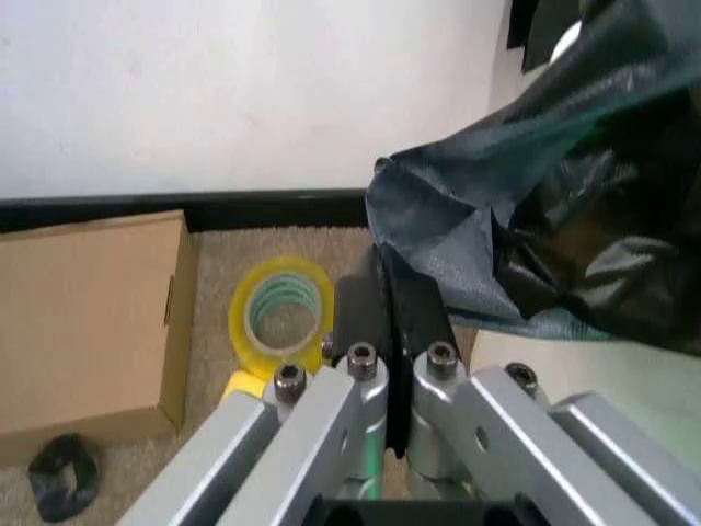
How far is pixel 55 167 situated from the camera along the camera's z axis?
1.408 feet

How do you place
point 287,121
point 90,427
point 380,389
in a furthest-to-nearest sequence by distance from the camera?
point 287,121 → point 90,427 → point 380,389

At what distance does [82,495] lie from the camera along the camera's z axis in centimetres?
33.1

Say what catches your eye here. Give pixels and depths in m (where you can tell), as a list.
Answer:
- yellow tape roll [282, 313]: 0.427 m
- garbage bag [548, 197]
- cardboard box [82, 313]: 0.366 m

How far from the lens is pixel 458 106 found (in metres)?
0.42

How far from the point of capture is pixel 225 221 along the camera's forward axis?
48.5cm

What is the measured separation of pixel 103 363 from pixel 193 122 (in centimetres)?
21.5

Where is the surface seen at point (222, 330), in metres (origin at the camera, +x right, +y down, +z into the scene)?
(-0.155, 0.058, 0.426)

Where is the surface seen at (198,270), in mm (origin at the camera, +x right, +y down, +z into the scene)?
(-202, 4, 465)

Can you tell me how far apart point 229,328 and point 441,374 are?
1.118 ft

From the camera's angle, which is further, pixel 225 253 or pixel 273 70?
pixel 225 253

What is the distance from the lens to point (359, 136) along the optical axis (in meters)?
0.43

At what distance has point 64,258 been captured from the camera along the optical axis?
1.302 ft

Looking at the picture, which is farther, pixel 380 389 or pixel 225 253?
pixel 225 253

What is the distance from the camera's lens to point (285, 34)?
1.166ft

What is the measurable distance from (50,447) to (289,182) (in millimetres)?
325

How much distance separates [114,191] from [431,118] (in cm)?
41.2

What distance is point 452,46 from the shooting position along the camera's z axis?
14.72 inches
